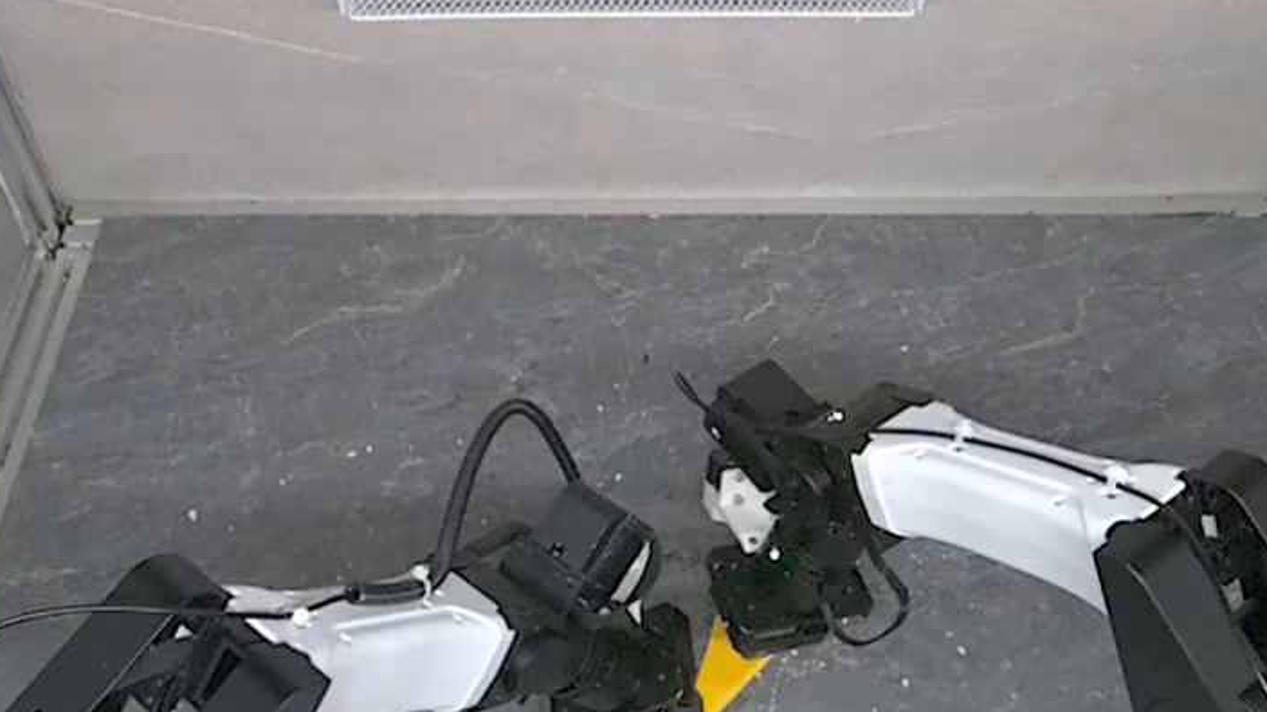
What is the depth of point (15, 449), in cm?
108.4
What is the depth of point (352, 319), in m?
1.152
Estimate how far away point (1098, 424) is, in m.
1.083
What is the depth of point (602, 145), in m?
1.220
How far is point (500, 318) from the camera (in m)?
1.157
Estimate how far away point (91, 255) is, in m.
1.216
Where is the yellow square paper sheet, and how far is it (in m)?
(727, 673), 0.937 m
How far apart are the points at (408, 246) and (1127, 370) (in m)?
0.645
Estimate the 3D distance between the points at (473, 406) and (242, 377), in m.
0.200
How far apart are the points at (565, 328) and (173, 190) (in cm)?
41.8
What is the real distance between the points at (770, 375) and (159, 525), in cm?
50.5
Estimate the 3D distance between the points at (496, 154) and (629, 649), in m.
0.558
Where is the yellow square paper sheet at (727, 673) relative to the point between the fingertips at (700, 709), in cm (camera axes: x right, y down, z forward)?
2.1, -1.7, 2.9
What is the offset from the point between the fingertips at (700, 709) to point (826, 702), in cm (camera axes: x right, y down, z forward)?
9.0, 0.1, 1.9
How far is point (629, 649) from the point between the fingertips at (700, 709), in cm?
12.0
